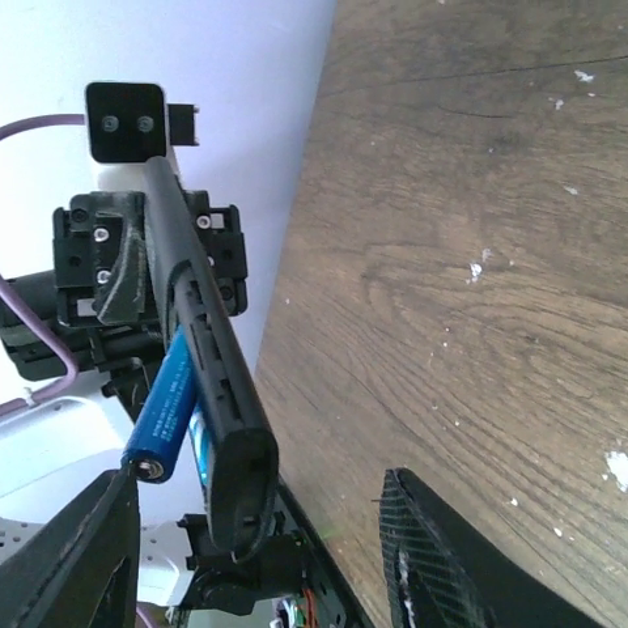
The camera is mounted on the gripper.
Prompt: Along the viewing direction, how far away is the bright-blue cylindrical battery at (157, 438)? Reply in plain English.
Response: Its depth is about 8.9 cm.

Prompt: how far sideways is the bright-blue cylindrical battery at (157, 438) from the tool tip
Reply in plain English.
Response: It comes to 2.1 cm to the left.

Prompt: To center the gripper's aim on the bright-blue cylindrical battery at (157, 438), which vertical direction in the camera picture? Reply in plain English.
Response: Shift up.

